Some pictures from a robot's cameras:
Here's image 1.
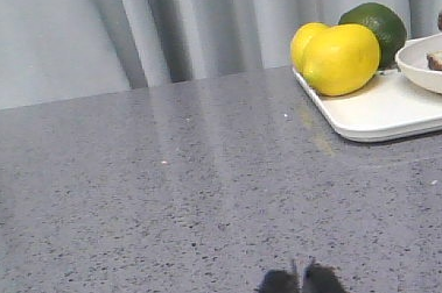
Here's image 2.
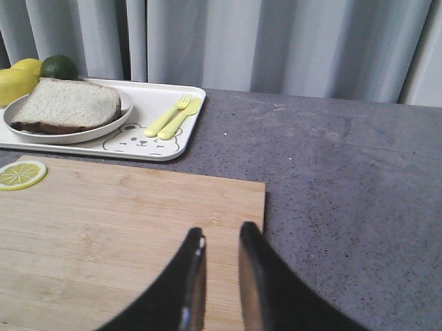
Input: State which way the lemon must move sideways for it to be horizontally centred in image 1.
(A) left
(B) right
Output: A
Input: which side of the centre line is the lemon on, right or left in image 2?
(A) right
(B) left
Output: B
